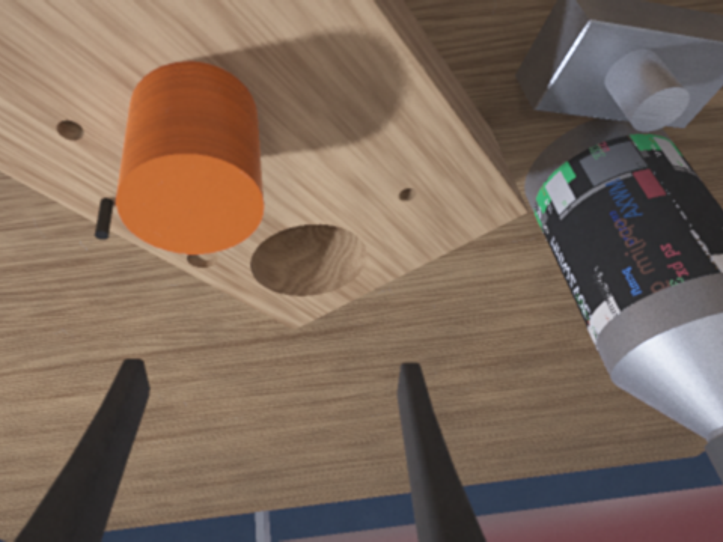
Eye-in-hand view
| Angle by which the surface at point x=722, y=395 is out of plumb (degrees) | 35 |
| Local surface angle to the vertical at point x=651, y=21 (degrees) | 0 |
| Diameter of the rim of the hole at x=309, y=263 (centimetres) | 5.0 |
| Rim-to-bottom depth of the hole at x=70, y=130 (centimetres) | 0.6 |
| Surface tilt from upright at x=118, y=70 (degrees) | 90 |
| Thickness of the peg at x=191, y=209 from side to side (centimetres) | 3.9 |
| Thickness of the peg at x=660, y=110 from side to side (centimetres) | 1.9 |
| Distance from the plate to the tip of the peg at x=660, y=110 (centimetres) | 2.3 |
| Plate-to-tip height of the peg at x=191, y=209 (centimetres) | 3.9 |
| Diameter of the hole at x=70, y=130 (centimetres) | 0.8 |
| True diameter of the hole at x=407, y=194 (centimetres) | 0.7 |
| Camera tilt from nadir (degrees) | 54 |
